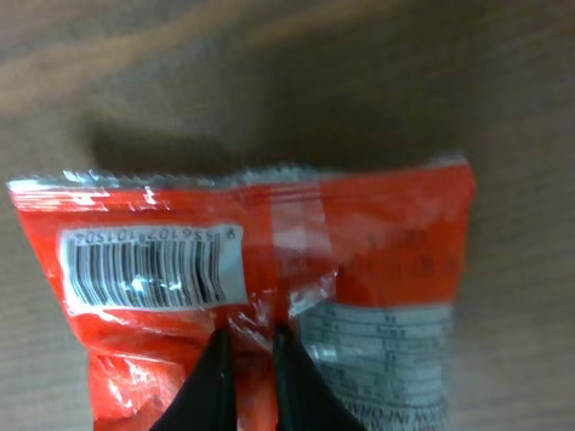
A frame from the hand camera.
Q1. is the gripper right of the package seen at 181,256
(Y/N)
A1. Y

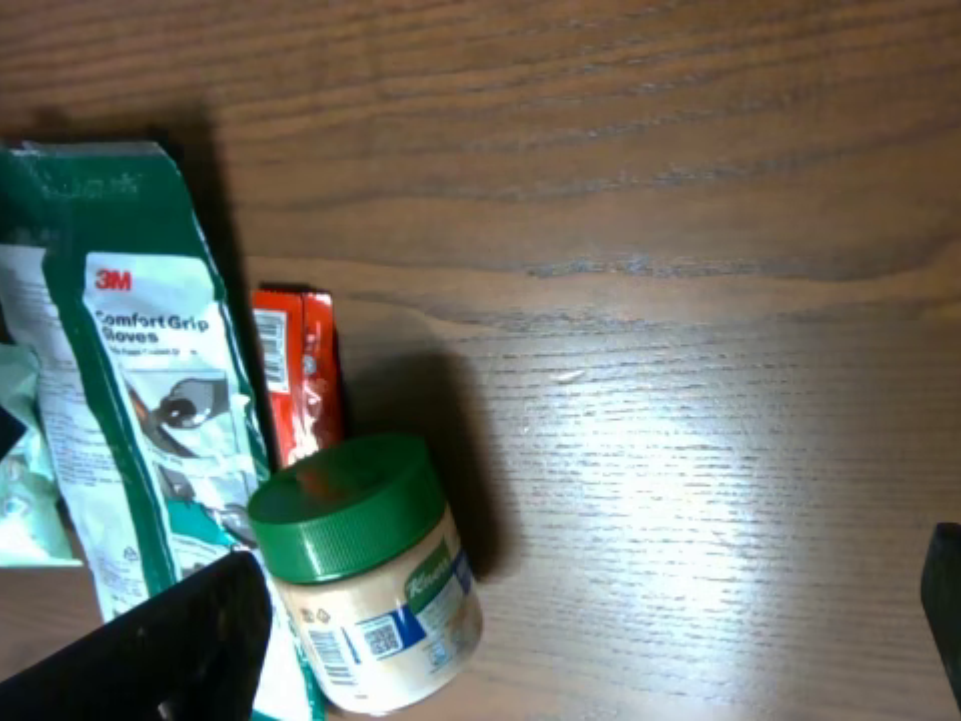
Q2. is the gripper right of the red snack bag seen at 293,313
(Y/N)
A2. Y

